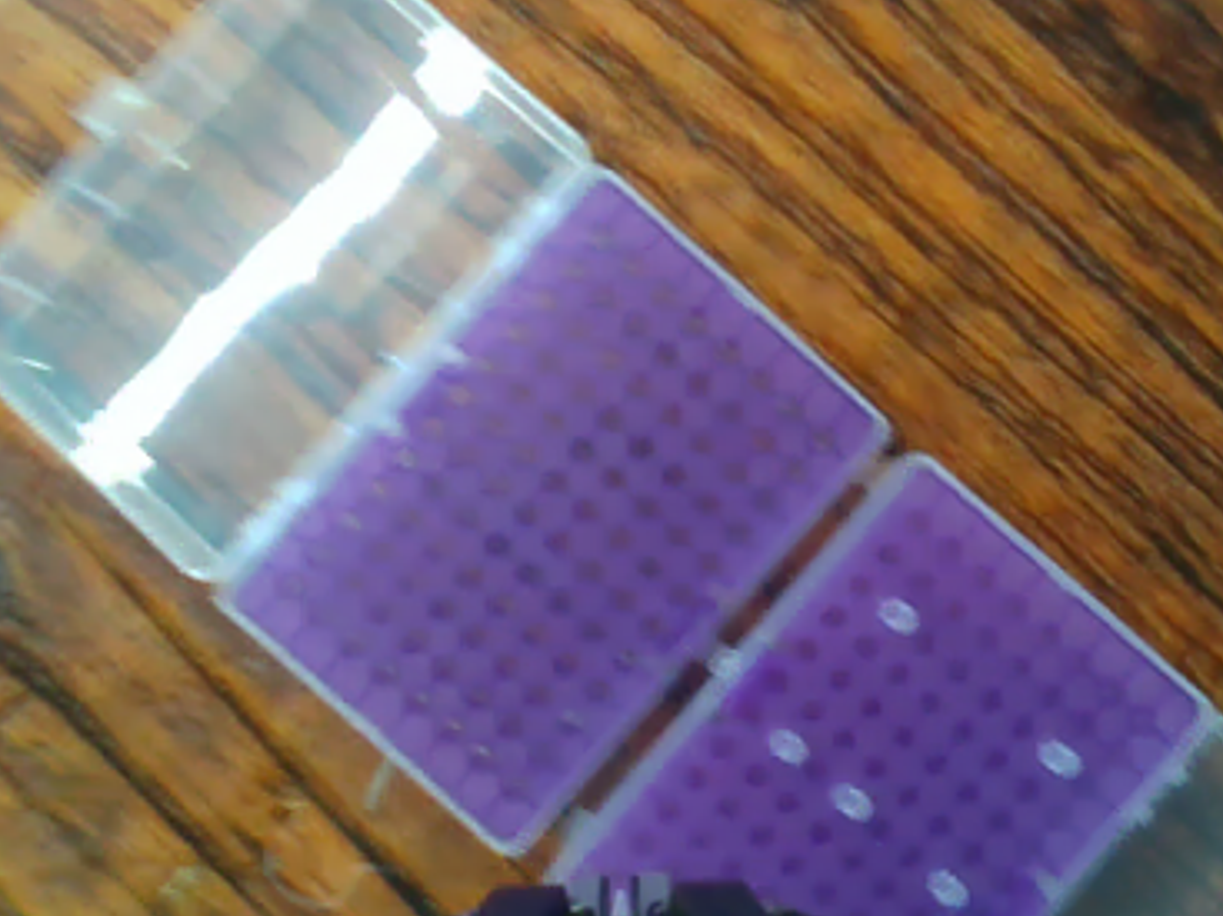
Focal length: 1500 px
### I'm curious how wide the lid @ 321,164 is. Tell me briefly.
5.3 in or so.

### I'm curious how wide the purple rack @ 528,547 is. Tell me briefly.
3.5 in or so.

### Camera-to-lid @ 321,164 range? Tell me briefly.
I'd estimate 14.0 in.

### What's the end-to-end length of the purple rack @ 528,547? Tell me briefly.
About 5.2 in, I think.

